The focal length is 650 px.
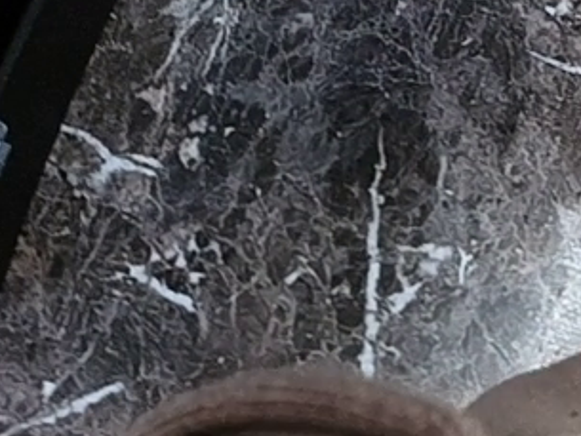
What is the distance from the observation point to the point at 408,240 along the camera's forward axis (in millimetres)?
326

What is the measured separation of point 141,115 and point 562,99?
227 millimetres

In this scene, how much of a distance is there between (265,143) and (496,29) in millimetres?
142

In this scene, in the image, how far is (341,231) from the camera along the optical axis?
1.073 ft

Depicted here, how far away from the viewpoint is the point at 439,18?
34.0 cm

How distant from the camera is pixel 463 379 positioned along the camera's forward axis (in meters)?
0.316

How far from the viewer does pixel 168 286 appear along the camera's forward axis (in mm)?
325

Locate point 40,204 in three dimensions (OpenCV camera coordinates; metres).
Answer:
(-0.133, -0.007, 0.331)

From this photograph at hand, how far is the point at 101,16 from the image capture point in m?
0.331

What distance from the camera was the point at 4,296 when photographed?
32.6cm

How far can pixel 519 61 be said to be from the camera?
0.337 metres

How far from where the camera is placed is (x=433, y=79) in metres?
0.336

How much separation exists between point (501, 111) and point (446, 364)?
13.7 centimetres

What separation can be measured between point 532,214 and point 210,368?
0.603ft

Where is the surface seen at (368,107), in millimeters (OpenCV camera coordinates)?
(40, -57, 335)

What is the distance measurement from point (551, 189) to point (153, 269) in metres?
0.212

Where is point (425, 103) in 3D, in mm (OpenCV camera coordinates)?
(70, -60, 334)

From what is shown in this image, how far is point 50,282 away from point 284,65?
16.7 cm
